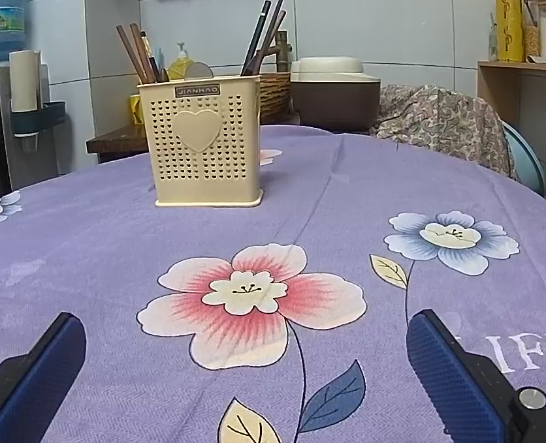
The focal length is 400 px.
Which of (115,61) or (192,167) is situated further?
(115,61)

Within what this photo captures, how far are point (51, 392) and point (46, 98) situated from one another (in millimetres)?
1256

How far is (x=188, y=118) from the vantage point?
44.5 centimetres

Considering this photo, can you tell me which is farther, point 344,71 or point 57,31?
point 57,31

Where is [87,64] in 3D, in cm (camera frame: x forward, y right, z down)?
(104.0, -54.9, -46.4)

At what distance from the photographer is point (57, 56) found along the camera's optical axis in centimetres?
103.5

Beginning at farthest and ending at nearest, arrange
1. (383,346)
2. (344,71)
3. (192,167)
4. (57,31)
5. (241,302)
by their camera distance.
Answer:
(57,31) > (344,71) > (192,167) > (241,302) > (383,346)

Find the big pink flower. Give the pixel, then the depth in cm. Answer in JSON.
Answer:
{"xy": [251, 293], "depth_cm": 30.7}

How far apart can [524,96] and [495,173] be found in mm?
1003

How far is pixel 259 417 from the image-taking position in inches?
7.56

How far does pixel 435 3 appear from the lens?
4.022 ft

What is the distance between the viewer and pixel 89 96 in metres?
1.076

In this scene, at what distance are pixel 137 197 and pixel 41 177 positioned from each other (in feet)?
2.537

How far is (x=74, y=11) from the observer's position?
98.0 cm

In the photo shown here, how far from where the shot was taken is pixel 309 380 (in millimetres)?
217

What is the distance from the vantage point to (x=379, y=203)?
18.70 inches

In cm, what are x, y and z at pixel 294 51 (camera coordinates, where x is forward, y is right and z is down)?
(135.3, 8.2, -60.9)

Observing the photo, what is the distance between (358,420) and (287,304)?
11.9cm
